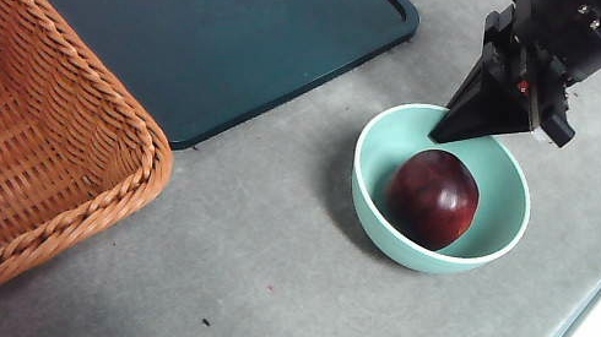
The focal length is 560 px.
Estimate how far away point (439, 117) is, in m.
0.39
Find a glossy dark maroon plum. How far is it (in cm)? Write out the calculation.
Location: (433, 190)
Edges: (400, 166), (464, 231)
Apparent size = √((464 - 400)² + (231 - 166)²) = 91 px
True size ≈ 5.9 cm
Distance = focal length · true size / apparent size = 560 · 5.9 / 91 = 36.3 cm
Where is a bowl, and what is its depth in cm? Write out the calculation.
Location: (394, 135)
Edges: (352, 188), (526, 188)
Apparent size = 526 - 352 = 174 px
True size ≈ 11.7 cm
Distance = focal length · true size / apparent size = 560 · 11.7 / 174 = 37.7 cm
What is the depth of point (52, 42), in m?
0.30
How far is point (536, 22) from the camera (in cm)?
33.0
